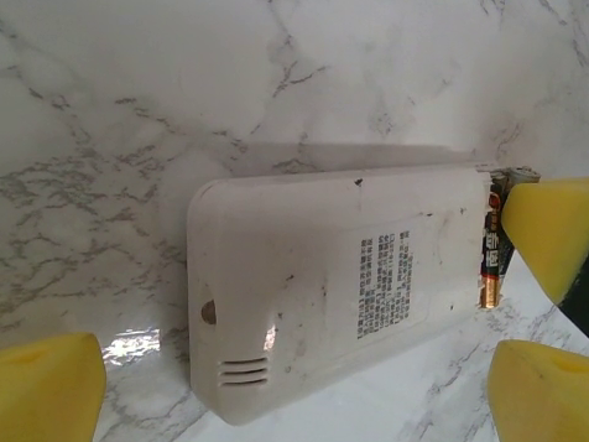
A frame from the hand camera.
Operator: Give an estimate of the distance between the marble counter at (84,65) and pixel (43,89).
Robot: Approx. 0.9 cm.
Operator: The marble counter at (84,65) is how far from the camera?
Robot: Approx. 8.8 cm.
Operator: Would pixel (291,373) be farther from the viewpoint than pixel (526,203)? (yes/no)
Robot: No.
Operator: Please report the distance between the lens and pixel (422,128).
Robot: Approx. 15.3 cm.
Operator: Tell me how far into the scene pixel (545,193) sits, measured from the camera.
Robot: Approx. 14.5 cm.
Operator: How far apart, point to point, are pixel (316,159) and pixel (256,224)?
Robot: Approx. 3.7 cm.
